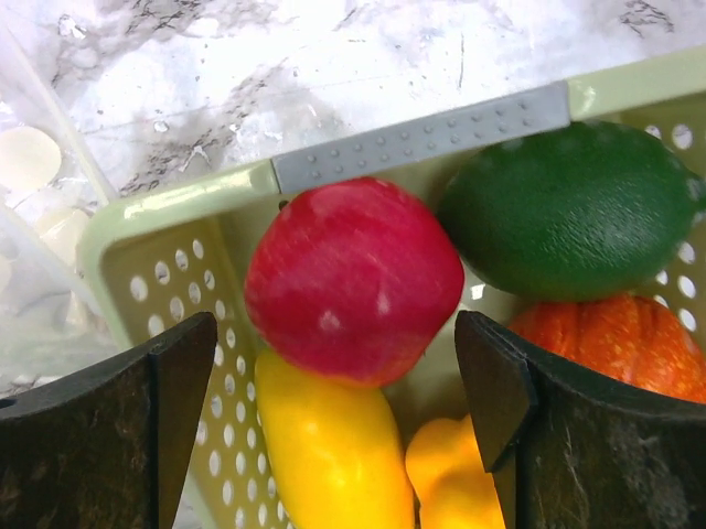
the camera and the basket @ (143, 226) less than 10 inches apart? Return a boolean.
true

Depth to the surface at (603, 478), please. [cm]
6.5 centimetres

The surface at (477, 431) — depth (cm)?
12.7 centimetres

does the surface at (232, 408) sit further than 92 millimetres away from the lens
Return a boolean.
true

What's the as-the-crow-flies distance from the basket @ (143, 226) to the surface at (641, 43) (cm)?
20.4 centimetres

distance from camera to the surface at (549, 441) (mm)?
81 millimetres

